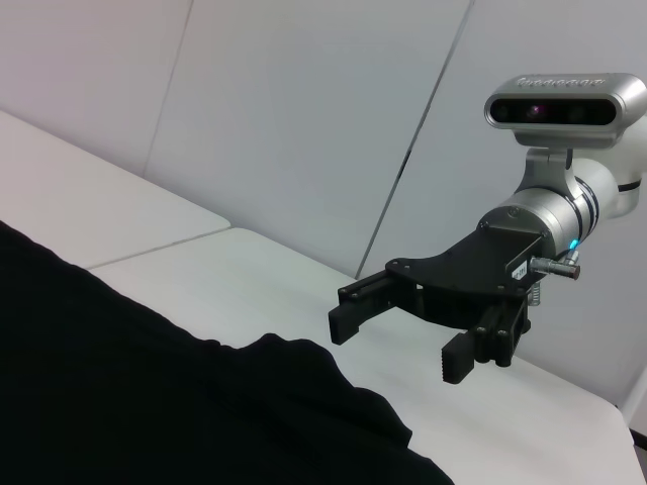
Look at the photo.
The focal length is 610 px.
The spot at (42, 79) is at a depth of 102.5cm.
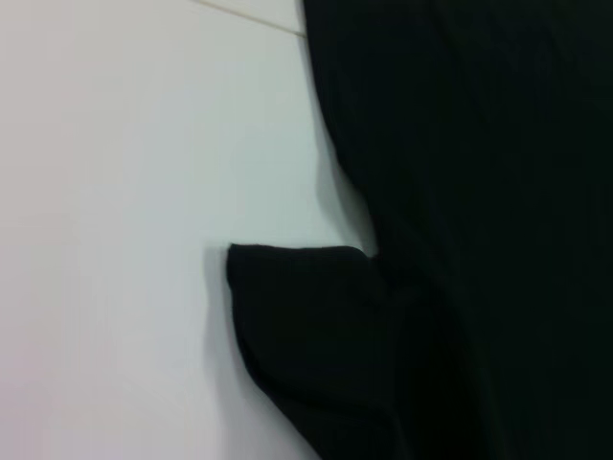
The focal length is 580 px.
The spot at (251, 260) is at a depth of 25.7cm.
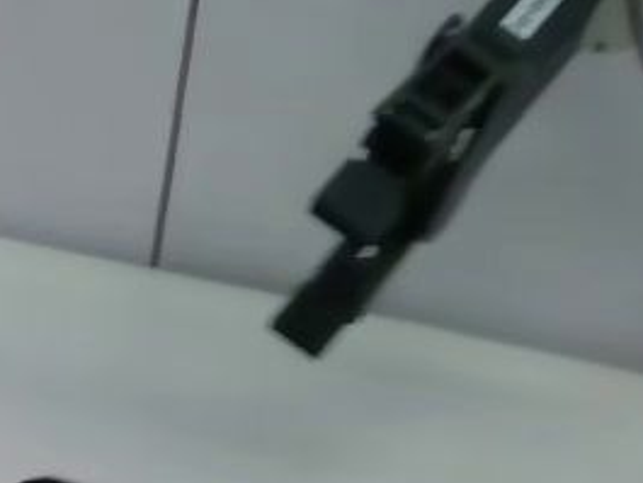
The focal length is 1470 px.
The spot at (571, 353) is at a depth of 82.8cm.
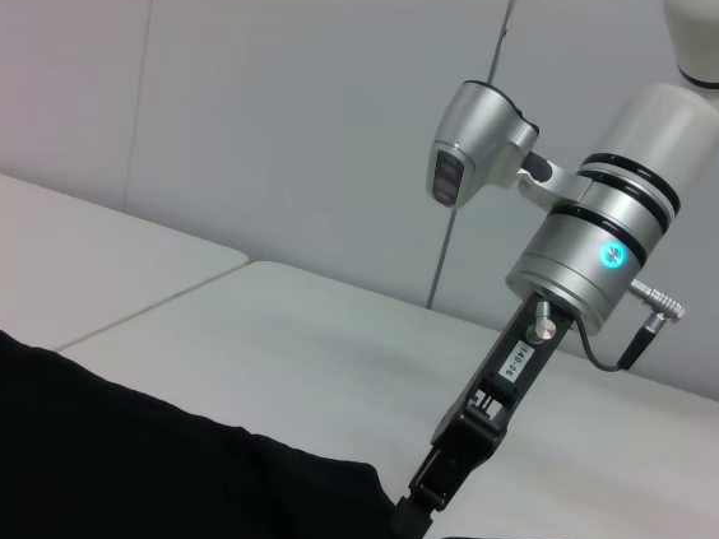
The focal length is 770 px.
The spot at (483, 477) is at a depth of 52.6cm.
